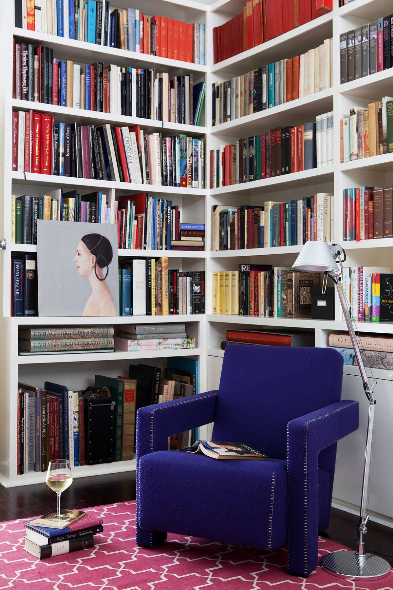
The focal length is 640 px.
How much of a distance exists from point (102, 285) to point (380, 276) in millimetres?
1588

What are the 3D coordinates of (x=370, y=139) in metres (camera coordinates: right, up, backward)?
(0.82, 0.73, -3.00)

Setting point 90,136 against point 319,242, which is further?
point 90,136

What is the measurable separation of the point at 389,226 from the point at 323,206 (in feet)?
1.41

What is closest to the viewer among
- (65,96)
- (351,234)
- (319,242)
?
(319,242)

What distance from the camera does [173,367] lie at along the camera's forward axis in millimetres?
4215

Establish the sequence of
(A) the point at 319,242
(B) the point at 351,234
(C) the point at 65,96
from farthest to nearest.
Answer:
(C) the point at 65,96
(B) the point at 351,234
(A) the point at 319,242

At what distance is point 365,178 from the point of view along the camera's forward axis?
3.22m

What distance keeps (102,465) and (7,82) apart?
2201mm

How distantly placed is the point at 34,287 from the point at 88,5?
1.65 meters

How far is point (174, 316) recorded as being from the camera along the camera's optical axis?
12.9ft

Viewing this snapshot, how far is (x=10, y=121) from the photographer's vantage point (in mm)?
3428

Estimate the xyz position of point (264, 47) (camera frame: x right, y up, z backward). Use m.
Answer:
(0.39, 1.41, -3.63)

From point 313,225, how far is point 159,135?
1212 mm

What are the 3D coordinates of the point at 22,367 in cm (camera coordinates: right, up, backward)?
(-105, -43, -383)

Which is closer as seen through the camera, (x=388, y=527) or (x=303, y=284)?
(x=388, y=527)

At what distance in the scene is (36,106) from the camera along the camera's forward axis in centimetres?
351

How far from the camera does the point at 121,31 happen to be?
3812mm

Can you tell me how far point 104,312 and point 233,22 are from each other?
1.95 metres

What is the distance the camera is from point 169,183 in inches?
157

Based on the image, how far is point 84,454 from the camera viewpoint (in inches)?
144

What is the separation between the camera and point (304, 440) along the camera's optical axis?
7.34ft

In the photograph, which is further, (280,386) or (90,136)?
(90,136)
